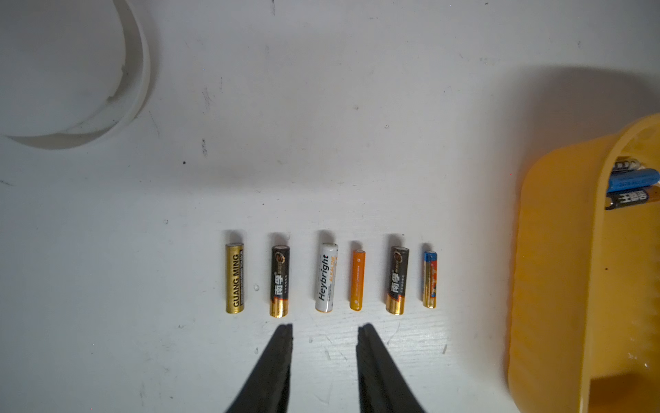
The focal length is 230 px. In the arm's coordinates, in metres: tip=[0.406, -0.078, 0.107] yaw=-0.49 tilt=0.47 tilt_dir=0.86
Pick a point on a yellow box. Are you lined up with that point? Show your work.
Yellow box: pixel (585, 302)
Spot straight below the gripper: (314, 267)
Gap right in the picture ≈ 0.150 m
Gap up in the picture ≈ -0.004 m
Picture right, in the arm's axes = (cos(yaw), sin(yaw)) = (cos(-0.49), sin(-0.49)) = (0.882, -0.471)
Picture up, in the arm's axes = (-sin(yaw), cos(yaw)) = (0.471, 0.882)
Move = gap right * picture right + gap up * picture up = 0.150 * (0.882, -0.471) + (-0.004) * (0.471, 0.882) = (0.130, -0.074) m
Goal = tip + move = (0.406, -0.078) + (0.130, -0.074) = (0.536, -0.152) m
Distance to move = sqrt(0.130^2 + (-0.074)^2) = 0.150 m
Lined up (within 0.02 m)? 0.150 >= 0.02, so no
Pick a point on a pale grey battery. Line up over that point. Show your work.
Pale grey battery: pixel (328, 248)
Spot straight below the gripper: (314, 267)
Gap right in the picture ≈ 0.009 m
Gap up in the picture ≈ 0.017 m
Picture right, in the arm's axes = (cos(yaw), sin(yaw)) = (cos(-0.49), sin(-0.49)) = (0.882, -0.471)
Picture up, in the arm's axes = (-sin(yaw), cos(yaw)) = (0.471, 0.882)
Move = gap right * picture right + gap up * picture up = 0.009 * (0.882, -0.471) + 0.017 * (0.471, 0.882) = (0.016, 0.011) m
Goal = tip + move = (0.406, -0.078) + (0.016, 0.011) = (0.422, -0.067) m
Distance to move = sqrt(0.016^2 + 0.011^2) = 0.019 m
Already lined up (within 0.02 m)? 0.019 < 0.02, so yes
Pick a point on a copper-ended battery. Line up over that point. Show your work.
Copper-ended battery: pixel (280, 250)
Spot straight below the gripper: (314, 267)
Gap right in the picture ≈ -0.027 m
Gap up in the picture ≈ 0.016 m
Picture right, in the arm's axes = (cos(yaw), sin(yaw)) = (cos(-0.49), sin(-0.49)) = (0.882, -0.471)
Picture up, in the arm's axes = (-sin(yaw), cos(yaw)) = (0.471, 0.882)
Move = gap right * picture right + gap up * picture up = -0.027 * (0.882, -0.471) + 0.016 * (0.471, 0.882) = (-0.016, 0.027) m
Goal = tip + move = (0.406, -0.078) + (-0.016, 0.027) = (0.390, -0.051) m
Distance to move = sqrt((-0.016)^2 + 0.027^2) = 0.031 m
Already lined up (within 0.02 m)? 0.031 >= 0.02, so no
